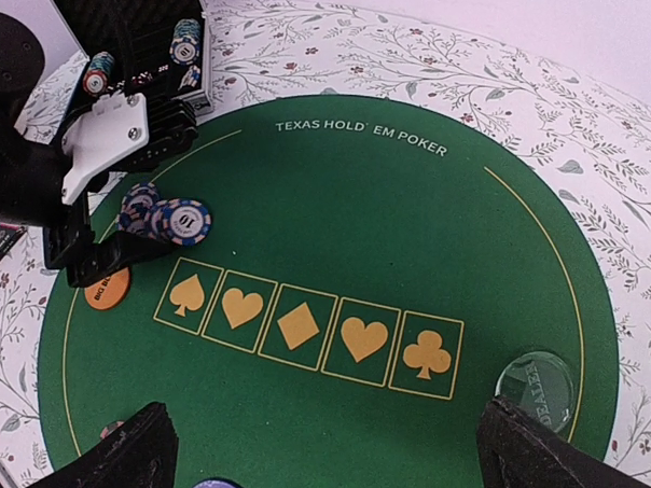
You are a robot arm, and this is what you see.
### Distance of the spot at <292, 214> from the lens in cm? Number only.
29.4

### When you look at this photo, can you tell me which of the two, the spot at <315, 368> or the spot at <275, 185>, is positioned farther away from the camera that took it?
spot at <275, 185>

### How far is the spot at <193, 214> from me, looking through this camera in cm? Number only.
28.7

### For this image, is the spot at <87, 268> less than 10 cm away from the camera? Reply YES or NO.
NO

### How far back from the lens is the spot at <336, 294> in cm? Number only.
25.7

